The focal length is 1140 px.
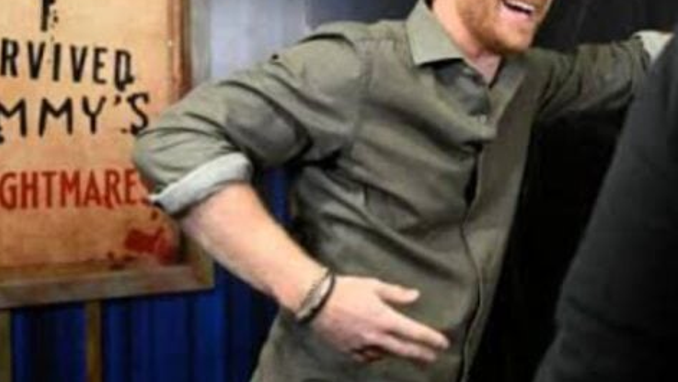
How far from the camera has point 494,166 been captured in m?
2.03

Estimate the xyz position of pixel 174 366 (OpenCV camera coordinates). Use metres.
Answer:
(-0.36, 0.38, 2.57)

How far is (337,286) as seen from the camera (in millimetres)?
1707

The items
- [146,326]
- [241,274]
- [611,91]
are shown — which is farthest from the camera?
[146,326]

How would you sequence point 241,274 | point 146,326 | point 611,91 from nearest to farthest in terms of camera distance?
point 241,274
point 611,91
point 146,326

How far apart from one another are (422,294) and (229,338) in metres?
0.79

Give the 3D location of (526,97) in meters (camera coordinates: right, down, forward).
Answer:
(0.35, -0.17, 2.09)

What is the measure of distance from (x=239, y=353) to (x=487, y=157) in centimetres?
89

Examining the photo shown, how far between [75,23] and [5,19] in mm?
138

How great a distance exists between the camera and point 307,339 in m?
1.96

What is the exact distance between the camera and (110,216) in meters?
2.50

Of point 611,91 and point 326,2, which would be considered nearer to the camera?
point 611,91

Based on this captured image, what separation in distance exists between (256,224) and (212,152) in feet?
0.46

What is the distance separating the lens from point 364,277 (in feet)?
6.32

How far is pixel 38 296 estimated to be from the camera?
242 cm

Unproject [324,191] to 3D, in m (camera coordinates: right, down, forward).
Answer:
(-0.02, 0.00, 1.97)

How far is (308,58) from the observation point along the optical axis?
76.1 inches

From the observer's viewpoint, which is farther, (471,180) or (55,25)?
(55,25)

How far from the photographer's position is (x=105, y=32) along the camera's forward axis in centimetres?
248

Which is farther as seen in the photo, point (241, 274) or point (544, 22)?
point (544, 22)

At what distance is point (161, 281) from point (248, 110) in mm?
782

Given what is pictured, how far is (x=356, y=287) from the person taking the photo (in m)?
1.69

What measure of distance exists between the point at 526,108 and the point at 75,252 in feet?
3.33
